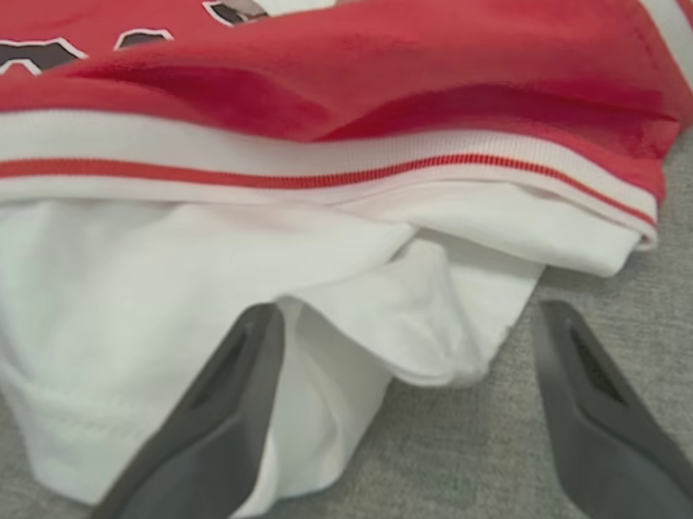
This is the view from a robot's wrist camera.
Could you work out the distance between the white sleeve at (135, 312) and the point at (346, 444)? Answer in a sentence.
The direct distance between the white sleeve at (135, 312) and the point at (346, 444) works out to 47 mm.

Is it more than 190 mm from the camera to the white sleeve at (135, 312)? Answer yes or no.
No.

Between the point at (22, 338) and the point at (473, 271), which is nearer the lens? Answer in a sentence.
Comparing the point at (473, 271) and the point at (22, 338), the smaller distance from the camera belongs to the point at (22, 338).

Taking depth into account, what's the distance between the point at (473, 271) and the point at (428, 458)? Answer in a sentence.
The vector from the point at (473, 271) to the point at (428, 458) has a length of 43 mm.

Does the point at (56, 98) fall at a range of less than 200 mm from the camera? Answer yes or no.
Yes.

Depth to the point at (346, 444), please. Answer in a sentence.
Seen from the camera, the point at (346, 444) lies at a depth of 119 mm.

